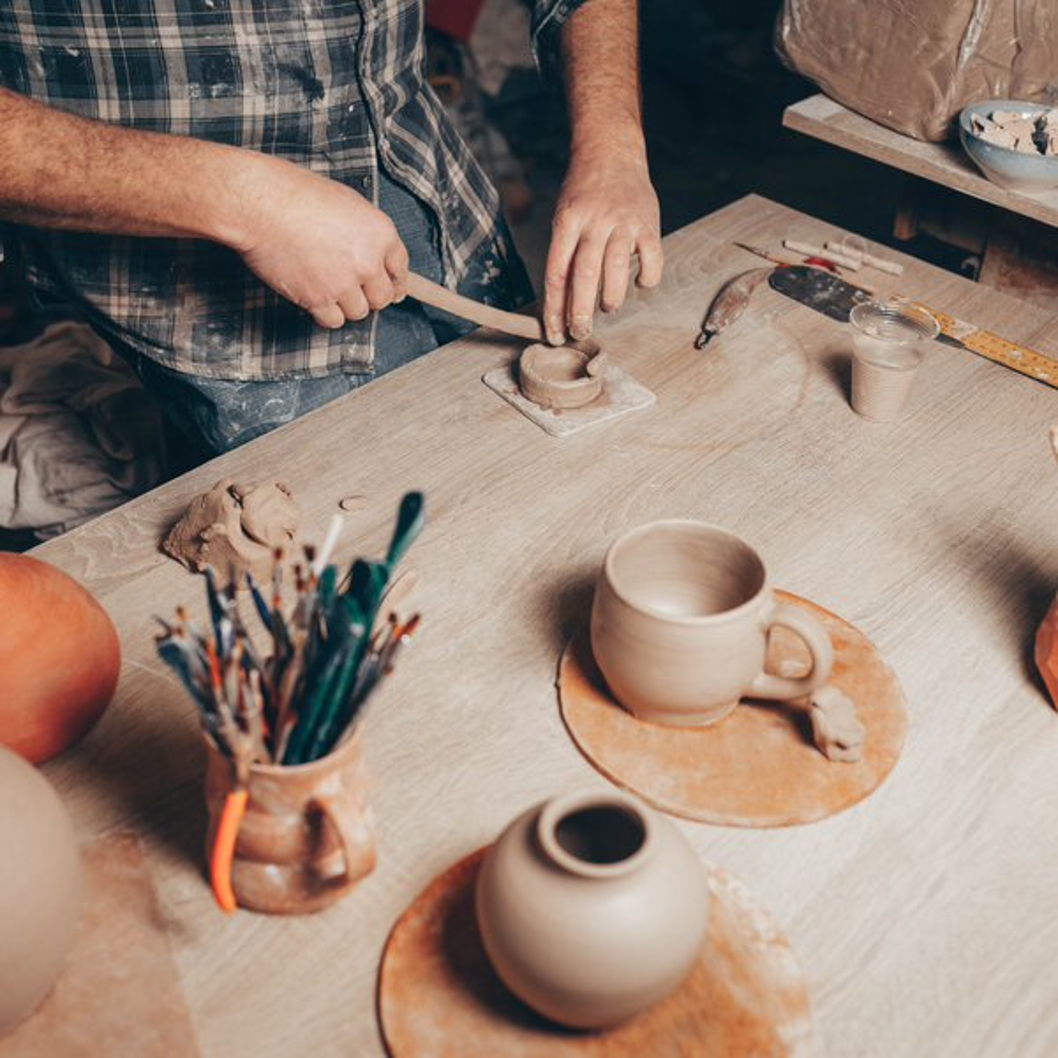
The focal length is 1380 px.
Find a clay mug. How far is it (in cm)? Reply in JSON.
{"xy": [693, 625], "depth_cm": 74.3}
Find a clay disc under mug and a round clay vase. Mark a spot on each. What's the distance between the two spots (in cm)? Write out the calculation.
Clay disc under mug: pixel (746, 739), depth ≈ 82.4 cm
Round clay vase: pixel (591, 908), depth ≈ 64.2 cm
Offset across the image ≈ 11.3 cm
Depth offset = 82.4 − 64.2 = 18.2 cm
Straight-line distance = √(offset across the image² + depth offset²) = √(11.3² + 18.2²) = 21.4 cm
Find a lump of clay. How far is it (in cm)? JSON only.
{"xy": [237, 531], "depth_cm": 92.2}
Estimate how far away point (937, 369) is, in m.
1.147
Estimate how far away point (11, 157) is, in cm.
103.0
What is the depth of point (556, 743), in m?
0.831
